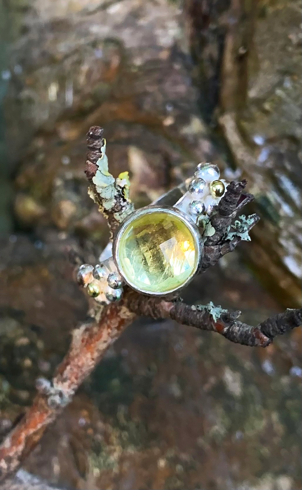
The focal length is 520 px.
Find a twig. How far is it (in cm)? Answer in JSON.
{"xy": [106, 181], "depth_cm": 6.1}
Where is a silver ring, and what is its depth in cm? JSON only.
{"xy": [158, 242], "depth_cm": 6.0}
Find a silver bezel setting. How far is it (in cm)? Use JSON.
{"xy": [170, 212], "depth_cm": 5.9}
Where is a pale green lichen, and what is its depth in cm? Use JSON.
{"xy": [110, 189], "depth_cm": 6.2}
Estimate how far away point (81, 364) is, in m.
0.081
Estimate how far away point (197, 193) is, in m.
0.062
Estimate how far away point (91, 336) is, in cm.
7.8
